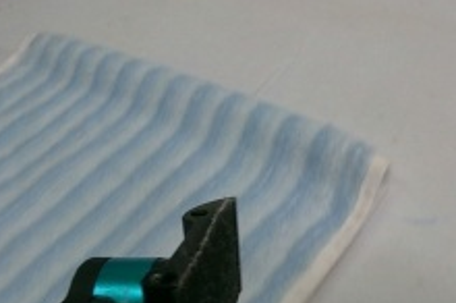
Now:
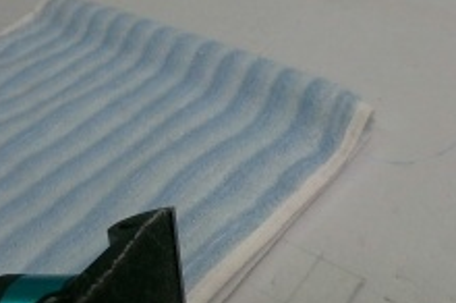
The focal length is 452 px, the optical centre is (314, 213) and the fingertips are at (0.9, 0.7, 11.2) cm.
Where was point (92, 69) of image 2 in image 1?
[81, 121]
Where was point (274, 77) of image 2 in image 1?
[277, 127]
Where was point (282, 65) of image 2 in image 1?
[285, 111]
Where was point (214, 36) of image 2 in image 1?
[209, 74]
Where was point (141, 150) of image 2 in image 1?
[137, 221]
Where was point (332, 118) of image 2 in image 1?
[344, 175]
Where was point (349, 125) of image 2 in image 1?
[362, 184]
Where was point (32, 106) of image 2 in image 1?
[19, 171]
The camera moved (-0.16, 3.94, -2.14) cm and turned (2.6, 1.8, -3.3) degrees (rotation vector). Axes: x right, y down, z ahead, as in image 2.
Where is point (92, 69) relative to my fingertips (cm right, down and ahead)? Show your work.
Match in image 1: (81, 121)
Lens distortion: small
With the camera's turn undone = (81, 121) rotated by (-2.6, -1.8, 3.3) degrees = (70, 127)
Parallax in y = 127 - 69 = 58 px
Pixels from centre = 127 - 213 = -86 px
Depth = (focal length * move down - pixels from centre * move ahead) / parallax = (452 * 3.94 - (-86) * (-2.14)) / 58 = (1780.88 - 184.04) / 58 = 1596.84 / 58 = 27.5 cm
Right of the camera = (x - centre x) * depth / focal length = (92 - 314) * 27.5 / 452 = -13.5 cm
Down from the camera = (y - centre y) * depth / focal length = (69 - 213) * 27.5 / 452 = -8.8 cm
Offset = (right, down, depth) - fingertips = (-13.5, -8.8, 27.5) - (0.9, 0.7, 11.2) = (-14.4, -9.5, 16.3) cm
Would the fingertips close on that exact spot? no
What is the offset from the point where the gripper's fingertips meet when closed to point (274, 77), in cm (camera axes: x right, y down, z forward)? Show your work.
Match in image 1: (277, 127)
Lens distortion: small
With the camera's turn undone = (277, 127) rotated by (-2.6, -1.8, 3.3) degrees = (267, 145)
Parallax in y = 145 - 77 = 68 px
Pixels from centre = 145 - 213 = -68 px
Depth = (focal length * move down - pixels from centre * move ahead) / parallax = (452 * 3.94 - (-68) * (-2.14)) / 68 = (1780.88 - 145.52) / 68 = 1635.36 / 68 = 24.0 cm
Right of the camera = (x - centre x) * depth / focal length = (274 - 314) * 24.0 / 452 = -2.1 cm
Down from the camera = (y - centre y) * depth / focal length = (77 - 213) * 24.0 / 452 = -7.2 cm
Offset = (right, down, depth) - fingertips = (-2.1, -7.2, 24.0) - (0.9, 0.7, 11.2) = (-3.0, -7.9, 12.8) cm
Would the fingertips close on that exact spot? no
